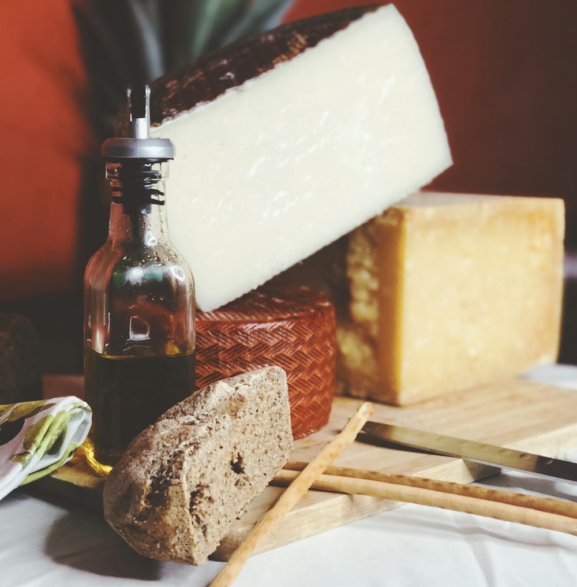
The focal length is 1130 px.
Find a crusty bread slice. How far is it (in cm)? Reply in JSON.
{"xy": [201, 467], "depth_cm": 49.6}
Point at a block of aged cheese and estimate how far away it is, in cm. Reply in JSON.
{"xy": [295, 144], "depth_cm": 66.4}
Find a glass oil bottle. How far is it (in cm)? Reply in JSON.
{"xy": [137, 298], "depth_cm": 57.0}
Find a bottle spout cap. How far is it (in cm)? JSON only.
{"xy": [138, 133], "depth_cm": 54.6}
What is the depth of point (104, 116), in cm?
85.8
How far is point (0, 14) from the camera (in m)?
0.800
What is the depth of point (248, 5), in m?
0.826
